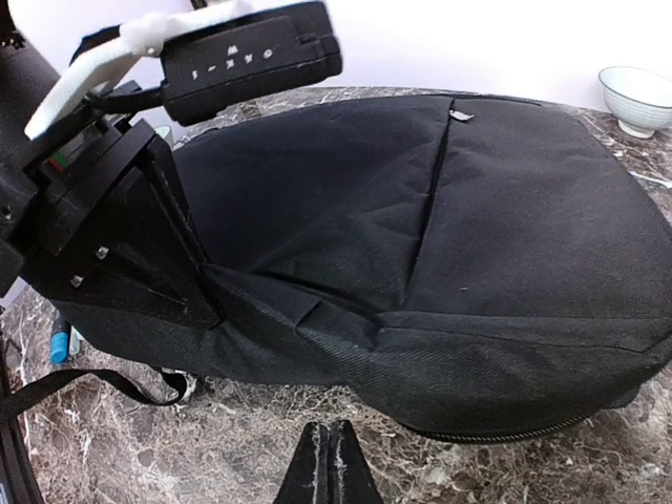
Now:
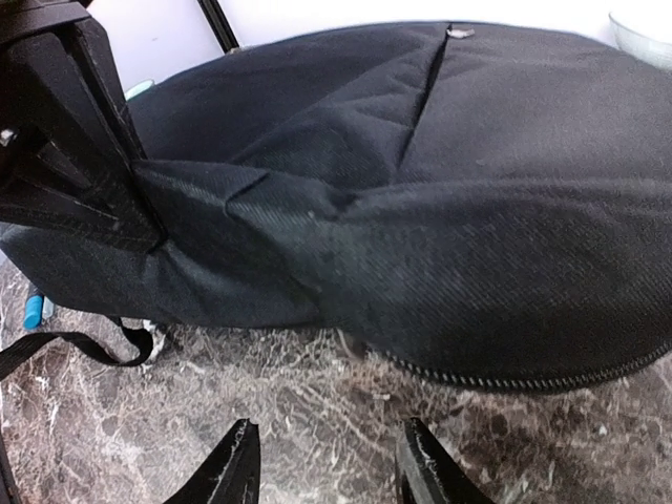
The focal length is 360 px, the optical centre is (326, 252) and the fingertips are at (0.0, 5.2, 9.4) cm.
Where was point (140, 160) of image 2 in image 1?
[206, 262]
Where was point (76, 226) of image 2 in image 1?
[151, 310]
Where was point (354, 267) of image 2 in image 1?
[382, 379]
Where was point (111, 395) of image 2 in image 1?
[146, 430]
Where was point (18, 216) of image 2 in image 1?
[102, 301]
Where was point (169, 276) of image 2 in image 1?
[223, 346]
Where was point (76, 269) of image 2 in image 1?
[137, 333]
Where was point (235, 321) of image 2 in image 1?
[275, 381]
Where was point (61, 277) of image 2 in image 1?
[119, 336]
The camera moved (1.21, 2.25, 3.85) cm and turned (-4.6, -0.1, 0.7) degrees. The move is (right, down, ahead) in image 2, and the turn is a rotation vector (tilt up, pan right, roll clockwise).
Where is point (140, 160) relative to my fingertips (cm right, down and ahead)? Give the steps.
In image 1: (206, 262)
Lens distortion: too large to triangulate
Estimated depth: about 10.5 cm
Right of the camera: about -6.1 cm
Down from the camera: about -3.0 cm
Offset = (right, down, depth) - fingertips = (-6.1, -3.0, 10.5) - (0.0, 5.2, 9.4) = (-6.1, -8.2, 1.1) cm
Would closing now pinch that exact spot? no
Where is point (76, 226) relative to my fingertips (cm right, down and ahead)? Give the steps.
In image 1: (151, 310)
Lens distortion: too large to triangulate
Estimated depth: about 10.2 cm
Right of the camera: about -8.5 cm
Down from the camera: about -0.9 cm
Offset = (right, down, depth) - fingertips = (-8.5, -0.9, 10.2) - (0.0, 5.2, 9.4) = (-8.5, -6.1, 0.8) cm
Would closing now pinch that exact spot? no
